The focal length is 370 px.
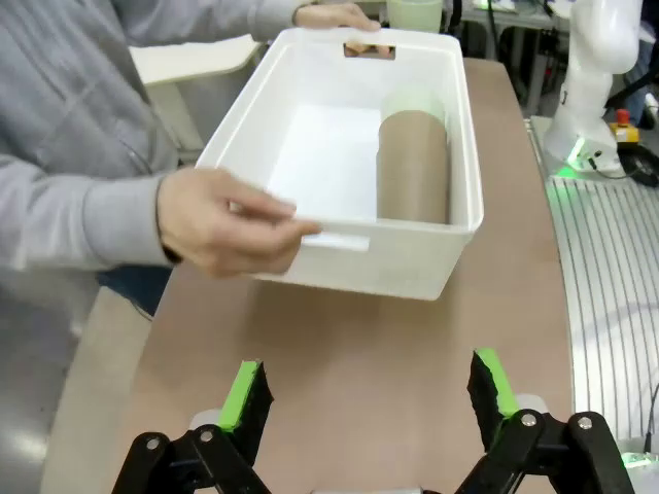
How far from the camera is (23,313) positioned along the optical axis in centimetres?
173.3

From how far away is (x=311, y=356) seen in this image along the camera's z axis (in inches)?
18.44

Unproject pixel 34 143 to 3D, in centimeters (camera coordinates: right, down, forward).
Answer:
(-38.0, -14.1, 35.3)

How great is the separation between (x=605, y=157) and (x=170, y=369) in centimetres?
104.8

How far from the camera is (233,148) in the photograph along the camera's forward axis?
0.392 meters

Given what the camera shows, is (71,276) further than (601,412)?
Yes

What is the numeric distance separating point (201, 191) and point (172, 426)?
0.337 meters

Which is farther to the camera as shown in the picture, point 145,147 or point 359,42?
point 145,147

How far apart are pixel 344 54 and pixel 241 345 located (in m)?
0.438

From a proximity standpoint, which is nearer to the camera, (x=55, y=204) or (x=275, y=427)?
(x=55, y=204)

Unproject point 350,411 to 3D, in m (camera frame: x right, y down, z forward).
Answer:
(0.024, 0.190, 0.422)

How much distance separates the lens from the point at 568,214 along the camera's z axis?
0.706m

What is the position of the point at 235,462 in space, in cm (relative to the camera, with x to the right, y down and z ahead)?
(-2.4, 5.2, 8.0)

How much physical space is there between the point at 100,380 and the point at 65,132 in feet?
4.932

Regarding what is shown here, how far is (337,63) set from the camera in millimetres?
502

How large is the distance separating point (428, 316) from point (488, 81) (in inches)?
25.27

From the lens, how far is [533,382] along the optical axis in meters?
0.405

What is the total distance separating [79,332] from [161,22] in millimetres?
1741

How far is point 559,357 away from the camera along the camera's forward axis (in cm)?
41.6

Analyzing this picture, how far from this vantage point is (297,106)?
1.799ft

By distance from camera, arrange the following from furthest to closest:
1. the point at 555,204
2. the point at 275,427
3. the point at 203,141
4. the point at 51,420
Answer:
1. the point at 203,141
2. the point at 51,420
3. the point at 555,204
4. the point at 275,427

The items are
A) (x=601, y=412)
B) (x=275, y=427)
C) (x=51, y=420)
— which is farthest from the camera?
(x=51, y=420)

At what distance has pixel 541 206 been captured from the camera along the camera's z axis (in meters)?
0.558
